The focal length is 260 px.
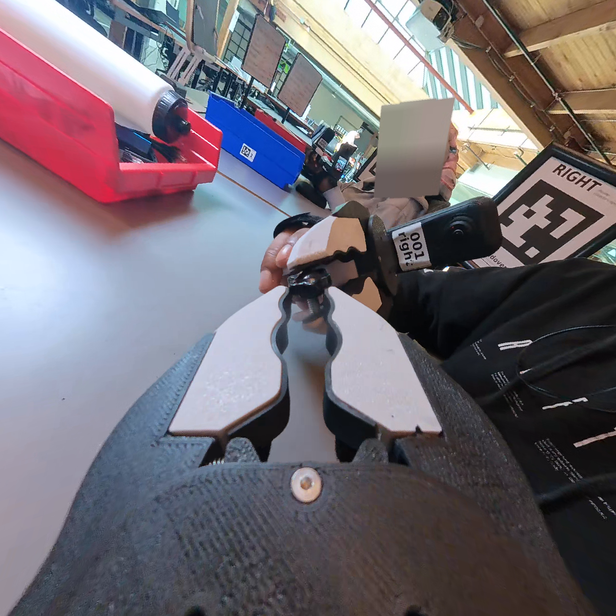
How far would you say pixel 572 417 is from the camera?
0.233 meters

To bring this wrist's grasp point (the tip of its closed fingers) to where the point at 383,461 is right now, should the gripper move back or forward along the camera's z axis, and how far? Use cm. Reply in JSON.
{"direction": "back", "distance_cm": 8.7}

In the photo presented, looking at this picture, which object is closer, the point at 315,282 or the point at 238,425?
the point at 238,425

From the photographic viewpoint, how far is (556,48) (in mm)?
3471

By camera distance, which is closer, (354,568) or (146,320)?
(354,568)

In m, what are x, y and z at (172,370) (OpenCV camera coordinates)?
(-0.042, 0.019, 0.079)

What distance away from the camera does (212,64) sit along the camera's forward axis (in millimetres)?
4117

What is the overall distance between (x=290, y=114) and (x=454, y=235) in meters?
3.621

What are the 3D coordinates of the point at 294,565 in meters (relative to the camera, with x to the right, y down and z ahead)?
(-0.002, 0.040, 0.041)

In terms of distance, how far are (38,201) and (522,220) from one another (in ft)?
2.834

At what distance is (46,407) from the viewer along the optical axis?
0.470ft

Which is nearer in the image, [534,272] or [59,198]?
[59,198]

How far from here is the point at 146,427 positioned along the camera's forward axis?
0.208 ft

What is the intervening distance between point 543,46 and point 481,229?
524.4 centimetres

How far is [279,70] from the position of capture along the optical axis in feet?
9.179

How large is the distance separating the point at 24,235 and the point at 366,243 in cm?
27.8

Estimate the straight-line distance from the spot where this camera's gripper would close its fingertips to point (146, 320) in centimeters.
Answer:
15.5

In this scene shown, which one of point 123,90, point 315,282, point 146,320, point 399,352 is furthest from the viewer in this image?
point 123,90

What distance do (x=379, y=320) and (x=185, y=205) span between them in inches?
15.65

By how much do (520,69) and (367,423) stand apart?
241.41 inches

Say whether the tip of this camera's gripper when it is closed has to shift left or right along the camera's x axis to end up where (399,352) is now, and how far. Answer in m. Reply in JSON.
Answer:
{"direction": "right", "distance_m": 0.031}

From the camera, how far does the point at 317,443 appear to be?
0.225 meters

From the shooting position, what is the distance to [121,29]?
275.8 centimetres

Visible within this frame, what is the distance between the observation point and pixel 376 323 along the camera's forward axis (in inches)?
3.93

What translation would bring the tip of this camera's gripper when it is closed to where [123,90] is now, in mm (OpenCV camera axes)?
(-236, -270, 187)

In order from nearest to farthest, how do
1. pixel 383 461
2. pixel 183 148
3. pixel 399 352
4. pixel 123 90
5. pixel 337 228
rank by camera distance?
pixel 383 461
pixel 399 352
pixel 337 228
pixel 123 90
pixel 183 148

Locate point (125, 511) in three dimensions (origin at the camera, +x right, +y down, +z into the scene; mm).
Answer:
(-35, 39, 49)
